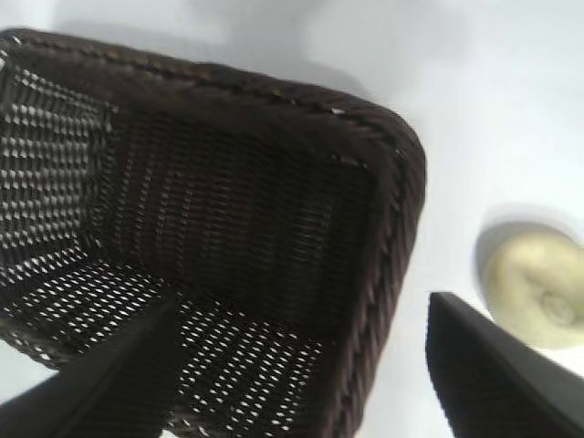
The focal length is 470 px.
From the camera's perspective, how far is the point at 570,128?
26.9 centimetres

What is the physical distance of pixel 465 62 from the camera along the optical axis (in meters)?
0.289

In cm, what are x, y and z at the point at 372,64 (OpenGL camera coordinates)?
(5.1, 9.4, -30.7)

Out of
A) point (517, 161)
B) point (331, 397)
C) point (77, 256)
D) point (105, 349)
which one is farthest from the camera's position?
point (77, 256)

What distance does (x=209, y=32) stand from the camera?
348mm

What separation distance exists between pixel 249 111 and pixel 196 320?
15.8 cm

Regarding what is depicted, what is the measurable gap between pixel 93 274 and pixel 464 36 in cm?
30.9

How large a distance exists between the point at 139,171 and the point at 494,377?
32.1cm

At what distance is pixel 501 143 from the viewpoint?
0.280 m

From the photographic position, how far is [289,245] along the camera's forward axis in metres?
0.322

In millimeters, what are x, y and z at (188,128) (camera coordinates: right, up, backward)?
(-78, 59, -344)

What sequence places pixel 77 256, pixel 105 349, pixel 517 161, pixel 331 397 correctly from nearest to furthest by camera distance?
pixel 105 349 < pixel 331 397 < pixel 517 161 < pixel 77 256

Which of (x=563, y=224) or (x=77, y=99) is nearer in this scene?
(x=563, y=224)

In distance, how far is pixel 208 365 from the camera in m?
0.288

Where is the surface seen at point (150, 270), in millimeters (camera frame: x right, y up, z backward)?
(-111, -48, -360)

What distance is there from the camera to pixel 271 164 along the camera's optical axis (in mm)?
324

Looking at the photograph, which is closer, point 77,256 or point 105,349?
point 105,349

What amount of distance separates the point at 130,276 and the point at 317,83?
0.657 ft

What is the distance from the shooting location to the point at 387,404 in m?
0.303

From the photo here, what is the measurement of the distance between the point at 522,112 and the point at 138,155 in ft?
0.875

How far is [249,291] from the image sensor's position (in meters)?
0.332

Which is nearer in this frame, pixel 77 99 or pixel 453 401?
pixel 453 401

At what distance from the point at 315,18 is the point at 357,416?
0.249 metres
